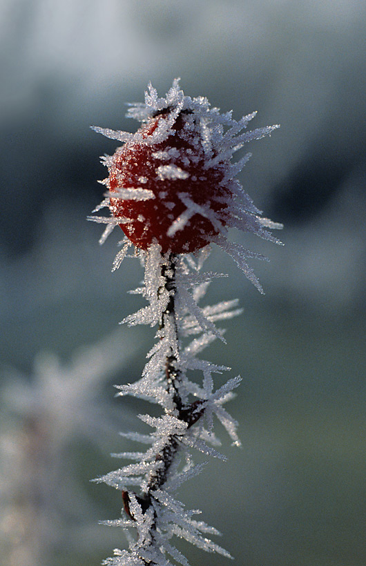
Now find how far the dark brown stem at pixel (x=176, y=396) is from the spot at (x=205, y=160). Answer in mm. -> about 24 mm
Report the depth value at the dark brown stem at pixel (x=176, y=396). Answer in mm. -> about 53 mm
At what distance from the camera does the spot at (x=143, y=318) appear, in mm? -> about 51 mm
